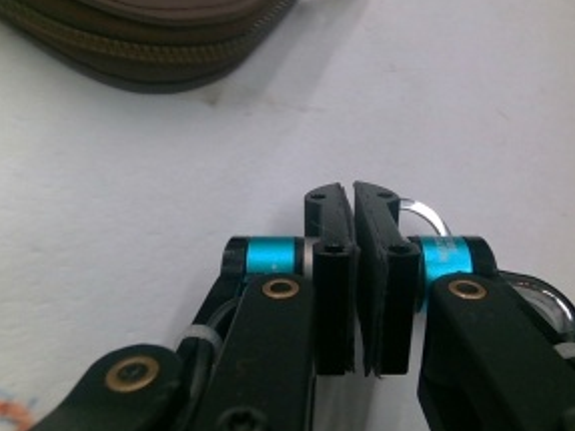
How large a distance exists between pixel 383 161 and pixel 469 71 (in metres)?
0.06

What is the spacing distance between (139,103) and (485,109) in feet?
0.39

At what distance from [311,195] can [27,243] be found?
2.59 inches

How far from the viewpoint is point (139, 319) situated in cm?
9.8

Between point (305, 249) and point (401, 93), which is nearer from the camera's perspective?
point (305, 249)

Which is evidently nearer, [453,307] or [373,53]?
[453,307]

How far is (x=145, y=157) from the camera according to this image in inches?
4.67

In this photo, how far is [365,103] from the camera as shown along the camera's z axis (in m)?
0.14

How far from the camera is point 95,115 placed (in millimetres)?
122

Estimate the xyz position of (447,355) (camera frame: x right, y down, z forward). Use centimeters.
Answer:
(2.5, 2.2, 6.6)

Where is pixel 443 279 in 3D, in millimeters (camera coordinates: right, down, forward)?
(27, 11, 73)

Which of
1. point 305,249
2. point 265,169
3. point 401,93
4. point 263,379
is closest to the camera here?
point 263,379

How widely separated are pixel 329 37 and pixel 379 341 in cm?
11.7

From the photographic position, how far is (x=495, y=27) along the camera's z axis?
18.1 cm

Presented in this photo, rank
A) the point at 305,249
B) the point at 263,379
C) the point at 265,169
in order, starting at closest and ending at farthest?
1. the point at 263,379
2. the point at 305,249
3. the point at 265,169

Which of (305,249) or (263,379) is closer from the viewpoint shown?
(263,379)

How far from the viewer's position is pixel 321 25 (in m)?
0.16

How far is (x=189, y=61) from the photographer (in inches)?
4.80

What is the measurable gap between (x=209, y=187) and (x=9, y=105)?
5.7 cm

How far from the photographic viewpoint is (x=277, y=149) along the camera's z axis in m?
0.13

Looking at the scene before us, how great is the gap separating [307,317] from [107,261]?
0.194 ft

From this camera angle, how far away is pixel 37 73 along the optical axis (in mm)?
125

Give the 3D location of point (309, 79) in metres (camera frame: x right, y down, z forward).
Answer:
(0.008, -0.045, 0.144)
